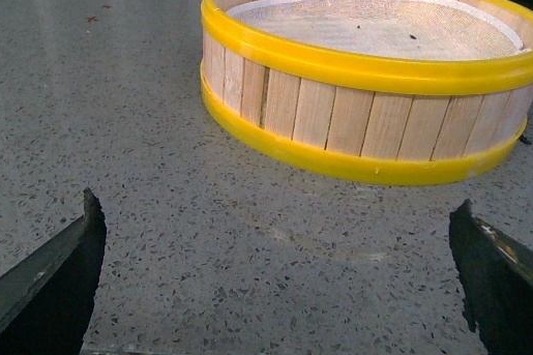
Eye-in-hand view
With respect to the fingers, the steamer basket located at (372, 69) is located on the right.
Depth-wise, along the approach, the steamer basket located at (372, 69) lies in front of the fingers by 9.9 cm.
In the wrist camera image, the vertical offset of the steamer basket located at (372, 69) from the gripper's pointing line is 0.3 cm up.
